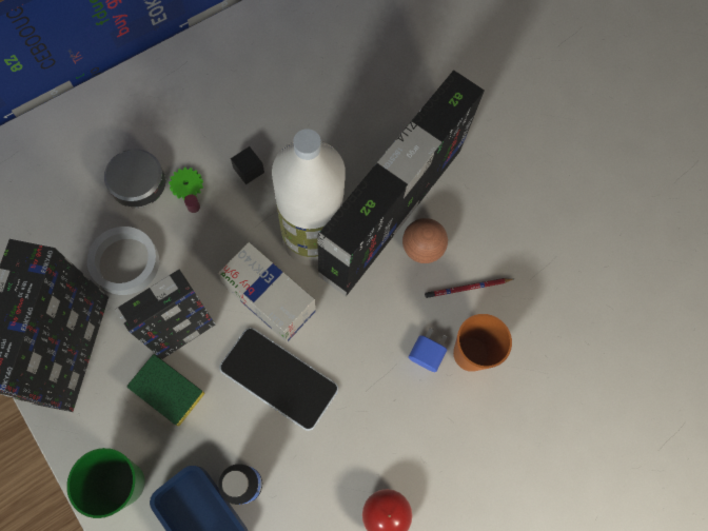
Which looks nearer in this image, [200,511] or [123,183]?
[200,511]

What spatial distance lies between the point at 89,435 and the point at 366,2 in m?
0.812

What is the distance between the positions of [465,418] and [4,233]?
2.382ft

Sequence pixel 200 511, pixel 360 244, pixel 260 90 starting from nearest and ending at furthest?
pixel 360 244 < pixel 200 511 < pixel 260 90

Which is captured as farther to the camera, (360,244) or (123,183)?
(123,183)

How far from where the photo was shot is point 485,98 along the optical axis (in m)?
1.165

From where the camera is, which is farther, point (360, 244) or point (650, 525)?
point (650, 525)

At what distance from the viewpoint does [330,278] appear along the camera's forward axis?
3.366 feet

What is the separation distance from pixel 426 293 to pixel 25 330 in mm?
536

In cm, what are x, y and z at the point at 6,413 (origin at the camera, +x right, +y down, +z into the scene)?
(-77.1, 32.9, 159.6)

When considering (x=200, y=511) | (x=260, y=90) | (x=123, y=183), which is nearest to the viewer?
(x=200, y=511)

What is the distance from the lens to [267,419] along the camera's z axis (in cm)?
99.6

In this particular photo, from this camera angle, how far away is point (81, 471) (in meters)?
0.892

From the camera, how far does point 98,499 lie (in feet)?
3.034

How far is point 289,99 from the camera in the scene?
1.150 metres

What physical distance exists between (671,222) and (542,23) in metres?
0.399

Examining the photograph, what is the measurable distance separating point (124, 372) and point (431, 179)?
0.519m

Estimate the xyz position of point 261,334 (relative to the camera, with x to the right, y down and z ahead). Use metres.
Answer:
(-0.132, 0.099, 1.024)

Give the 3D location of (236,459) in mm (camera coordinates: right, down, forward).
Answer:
(-160, 265, 978)

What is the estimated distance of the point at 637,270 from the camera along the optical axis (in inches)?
42.71

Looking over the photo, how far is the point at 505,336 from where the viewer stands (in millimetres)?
962

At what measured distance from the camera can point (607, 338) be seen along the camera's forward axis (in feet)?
3.446

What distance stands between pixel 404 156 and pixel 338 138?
0.233 meters
